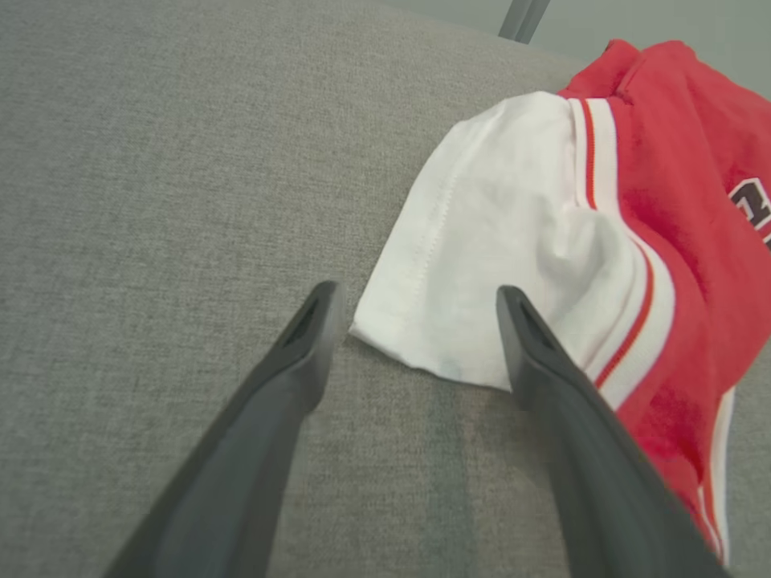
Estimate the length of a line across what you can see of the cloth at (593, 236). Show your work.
True size ≈ 13.6 cm
Endpoints: (439, 145), (766, 339)
Size in the image = √((766 - 439)² + (339 - 145)²) = 380 px
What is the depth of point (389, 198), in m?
0.16
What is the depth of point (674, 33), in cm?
62.8
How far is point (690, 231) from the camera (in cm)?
13.5
